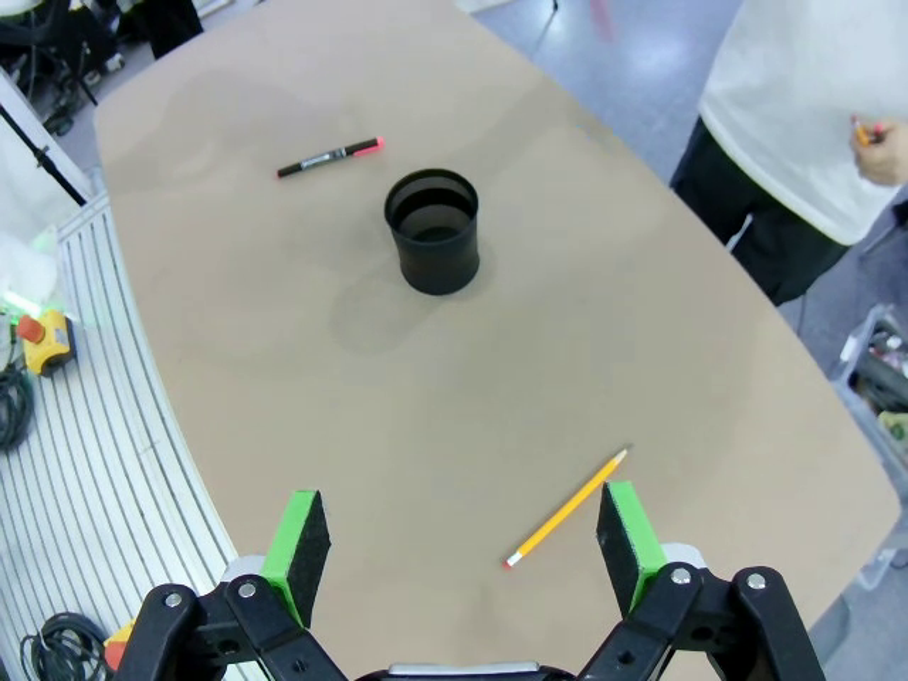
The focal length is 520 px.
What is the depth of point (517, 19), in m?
2.066
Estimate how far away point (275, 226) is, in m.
0.558
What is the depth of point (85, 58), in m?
1.974
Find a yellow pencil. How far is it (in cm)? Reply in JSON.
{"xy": [521, 552], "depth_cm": 42.2}
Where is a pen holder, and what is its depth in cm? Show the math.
Position in the image: (433, 205)
Endpoints: (430, 169), (433, 294)
Size in pixels = √((433 − 430)² + (294 − 169)²) = 125 px
Physical size ≈ 12.3 cm
Depth = focal length × physical size ÷ size in pixels = 520 × 12.3 ÷ 125 = 51.2 cm
